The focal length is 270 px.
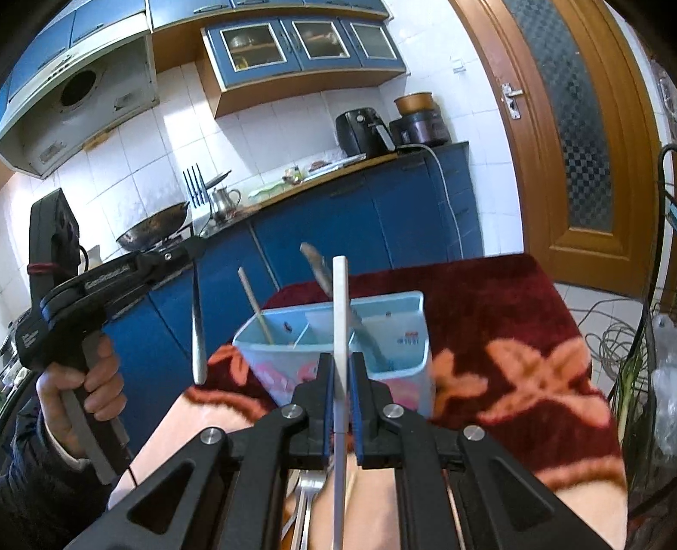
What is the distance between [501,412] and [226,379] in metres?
0.390

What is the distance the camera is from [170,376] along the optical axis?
68.7 centimetres

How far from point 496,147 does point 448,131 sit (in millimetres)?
306

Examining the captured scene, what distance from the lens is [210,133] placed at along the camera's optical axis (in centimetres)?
104.9

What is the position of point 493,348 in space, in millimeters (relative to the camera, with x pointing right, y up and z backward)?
(176, -81, -252)

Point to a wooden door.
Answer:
[566,136]

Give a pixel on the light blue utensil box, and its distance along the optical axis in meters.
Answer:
(398, 334), 0.243 meters

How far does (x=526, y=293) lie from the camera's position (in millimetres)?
306

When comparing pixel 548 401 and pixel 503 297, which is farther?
pixel 503 297

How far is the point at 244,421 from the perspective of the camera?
0.279 meters

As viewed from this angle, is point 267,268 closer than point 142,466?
No

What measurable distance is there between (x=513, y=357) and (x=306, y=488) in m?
0.245

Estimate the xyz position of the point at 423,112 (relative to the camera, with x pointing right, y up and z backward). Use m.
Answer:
(0.441, 0.860, -1.146)

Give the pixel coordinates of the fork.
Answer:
[198,334]

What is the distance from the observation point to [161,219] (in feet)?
2.411

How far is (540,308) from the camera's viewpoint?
0.270m

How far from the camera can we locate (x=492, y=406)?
20.7cm

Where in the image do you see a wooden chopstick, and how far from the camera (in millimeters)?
(254, 304), 284 millimeters

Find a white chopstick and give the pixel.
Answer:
[340,304]

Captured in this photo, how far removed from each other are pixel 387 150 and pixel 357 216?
1.427ft

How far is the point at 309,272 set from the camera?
35.35 inches

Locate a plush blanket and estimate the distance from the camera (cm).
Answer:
(510, 321), 27.5 cm

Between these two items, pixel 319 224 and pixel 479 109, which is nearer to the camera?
pixel 319 224
